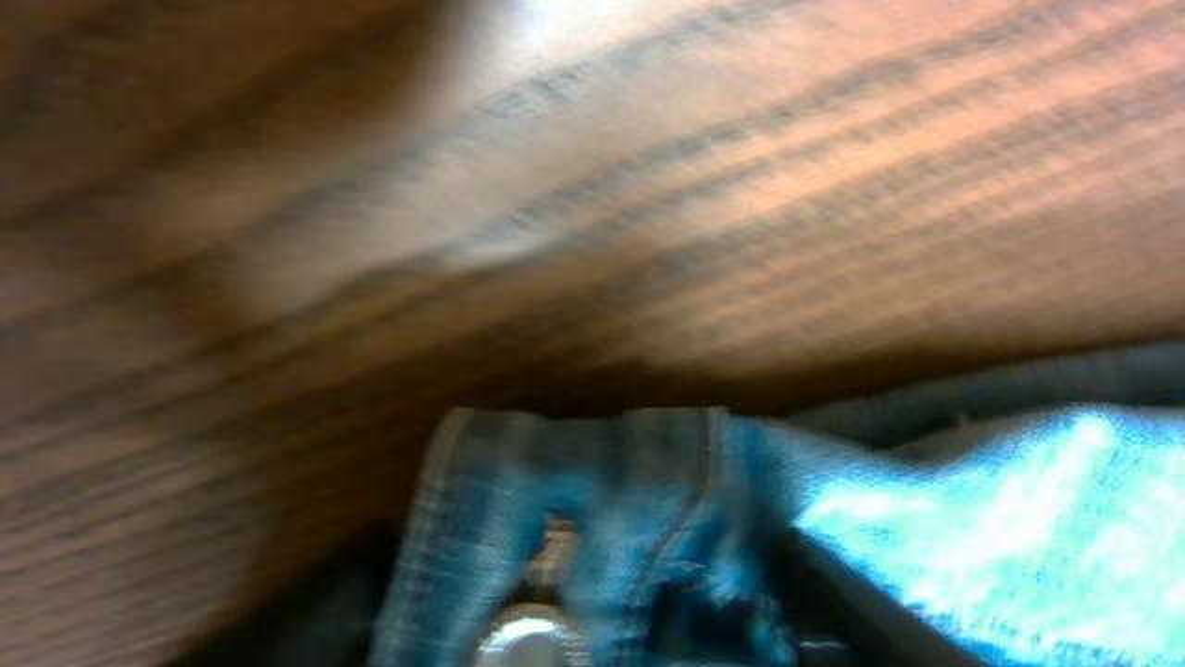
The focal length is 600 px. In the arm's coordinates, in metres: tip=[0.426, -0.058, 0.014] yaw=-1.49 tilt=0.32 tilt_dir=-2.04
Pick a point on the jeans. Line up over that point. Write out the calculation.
Jeans: at (976, 491)
Spot straight below the gripper: (587, 547)
Gap right in the picture ≈ 0.069 m
Gap up in the picture ≈ -0.001 m
Picture right, in the arm's axes = (cos(yaw), sin(yaw)) = (cos(-1.49), sin(-1.49)) = (0.081, -0.997)
Picture up, in the arm's axes = (-sin(yaw), cos(yaw)) = (0.997, 0.081)
Move = gap right × picture right + gap up × picture up = 0.069 × (0.081, -0.997) + (-0.001) × (0.997, 0.081) = (0.005, -0.069) m
Target = tip + move = (0.426, -0.058) + (0.005, -0.069) = (0.431, -0.127) m
Distance to move = √(0.005² + (-0.069)²) = 0.069 m
Lined up to begin with (within 0.02 m)? 0.069 ≥ 0.02, so no
